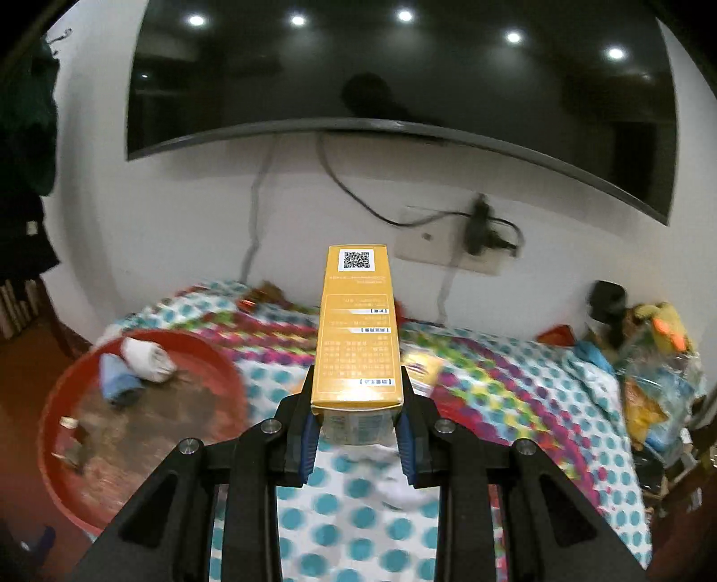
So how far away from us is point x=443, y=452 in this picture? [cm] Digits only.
7
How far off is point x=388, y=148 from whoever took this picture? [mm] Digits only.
363
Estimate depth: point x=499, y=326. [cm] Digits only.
47
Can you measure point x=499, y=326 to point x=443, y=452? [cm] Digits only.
47
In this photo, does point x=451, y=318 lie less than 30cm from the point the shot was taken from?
No
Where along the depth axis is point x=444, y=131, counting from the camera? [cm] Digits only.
26
